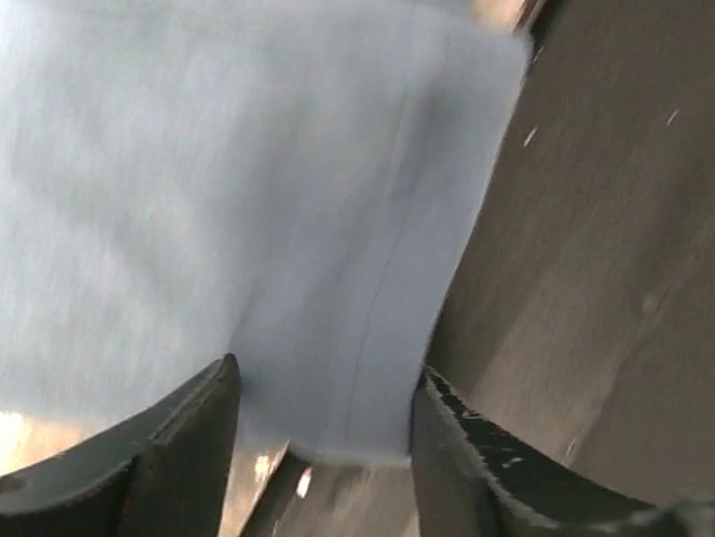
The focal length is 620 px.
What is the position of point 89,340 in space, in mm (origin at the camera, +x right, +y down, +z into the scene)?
(-65, 17, 146)

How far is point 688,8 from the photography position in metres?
0.15

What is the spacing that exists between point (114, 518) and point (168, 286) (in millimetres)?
81

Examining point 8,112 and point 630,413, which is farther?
point 630,413

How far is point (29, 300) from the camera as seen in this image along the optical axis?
144mm

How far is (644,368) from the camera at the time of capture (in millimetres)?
166

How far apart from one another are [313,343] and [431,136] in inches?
2.17

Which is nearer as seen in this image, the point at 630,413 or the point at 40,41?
the point at 40,41

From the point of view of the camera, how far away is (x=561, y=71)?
14.9 centimetres

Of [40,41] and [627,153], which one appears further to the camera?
[627,153]

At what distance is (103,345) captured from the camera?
5.78 inches

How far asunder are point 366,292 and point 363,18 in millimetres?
61

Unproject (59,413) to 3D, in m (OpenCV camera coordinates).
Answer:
(-0.075, 0.036, 0.151)

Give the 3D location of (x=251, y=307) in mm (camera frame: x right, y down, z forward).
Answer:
(-25, 9, 146)

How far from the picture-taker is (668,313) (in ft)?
0.54

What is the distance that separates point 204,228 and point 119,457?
0.07 meters

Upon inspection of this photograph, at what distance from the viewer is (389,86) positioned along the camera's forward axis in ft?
0.45

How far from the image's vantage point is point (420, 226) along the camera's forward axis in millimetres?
145

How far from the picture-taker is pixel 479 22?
0.467ft

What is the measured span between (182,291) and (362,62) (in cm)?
6.6

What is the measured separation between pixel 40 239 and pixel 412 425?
95mm
